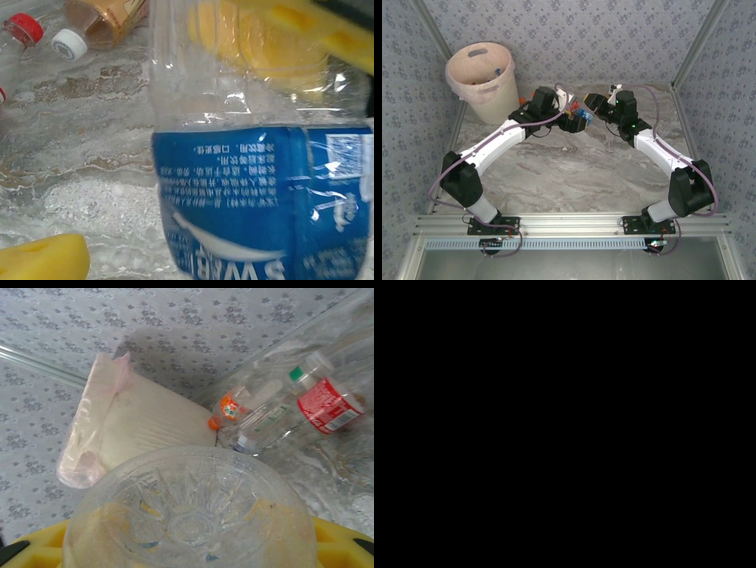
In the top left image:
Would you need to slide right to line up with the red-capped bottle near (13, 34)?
nope
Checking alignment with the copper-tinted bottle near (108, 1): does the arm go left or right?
left
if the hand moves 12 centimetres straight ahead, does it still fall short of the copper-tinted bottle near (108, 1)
yep
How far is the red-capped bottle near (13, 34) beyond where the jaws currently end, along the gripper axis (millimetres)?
~249 millimetres
